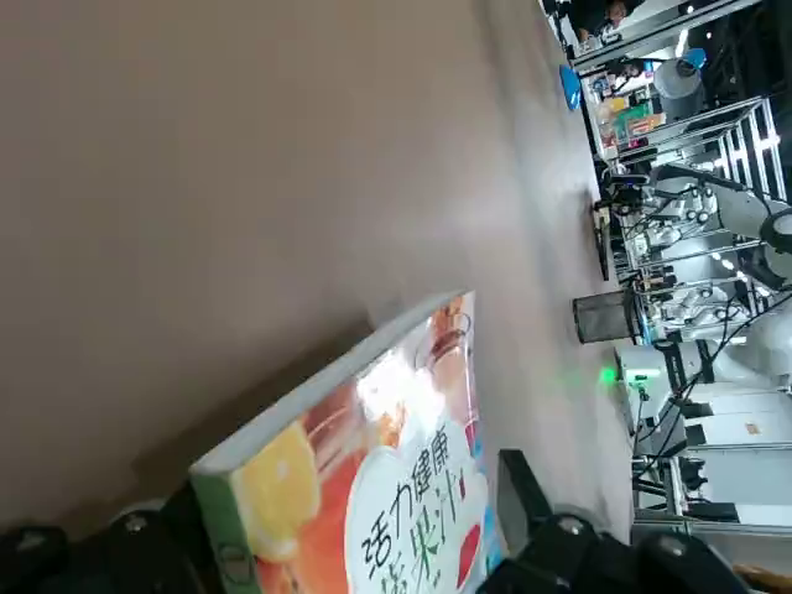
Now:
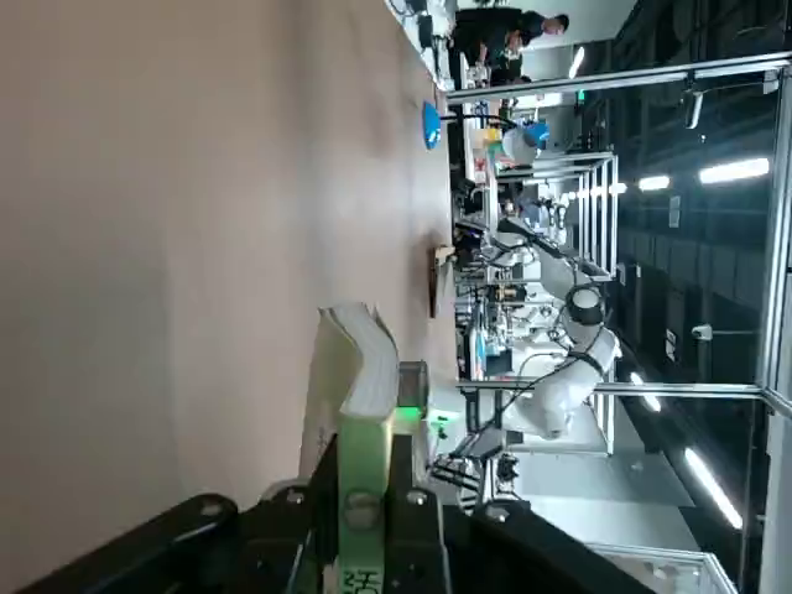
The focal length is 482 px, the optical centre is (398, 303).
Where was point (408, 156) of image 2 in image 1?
[560, 113]
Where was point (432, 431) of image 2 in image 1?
[632, 393]
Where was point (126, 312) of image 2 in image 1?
[438, 166]
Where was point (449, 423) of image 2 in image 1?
[650, 382]
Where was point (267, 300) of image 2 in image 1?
[506, 201]
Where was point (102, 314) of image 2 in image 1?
[427, 161]
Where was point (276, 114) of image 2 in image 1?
[481, 37]
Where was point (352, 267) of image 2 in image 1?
[548, 199]
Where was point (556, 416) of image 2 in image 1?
[783, 355]
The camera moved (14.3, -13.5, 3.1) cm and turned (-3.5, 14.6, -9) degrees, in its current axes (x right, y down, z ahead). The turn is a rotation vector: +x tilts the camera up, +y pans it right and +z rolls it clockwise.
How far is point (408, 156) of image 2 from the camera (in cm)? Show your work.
Same point in image 1: (560, 113)
Lens distortion: small
Corrected for the turn = (560, 113) rotated by (3.5, -14.6, 9) degrees = (463, 108)
Disparity in x = 463 - 408 = 55 px
Pixels from centre = 463 - 398 = 65 px
Depth = (focal length · move right - pixels from centre · move ahead) / disparity = (482 · 14.3 - 65 · 3.1) / 55 = (6892.6 - 201.5) / 55 = 6691.1 / 55 = 121.7 cm
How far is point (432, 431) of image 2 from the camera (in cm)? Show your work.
Same point in image 1: (632, 393)
Lens distortion: small
Corrected for the turn = (632, 393) rotated by (3.5, -14.6, 9) degrees = (480, 380)
Disparity in y = 380 - 431 = -51 px
Pixels from centre = 380 - 303 = 77 px
Depth = (focal length · move down - pixels from centre · move ahead) / disparity = (482 · (-13.5) - 77 · 3.1) / (-51) = (-6507 - 238.7) / (-51) = -6745.7 / (-51) = 132.3 cm
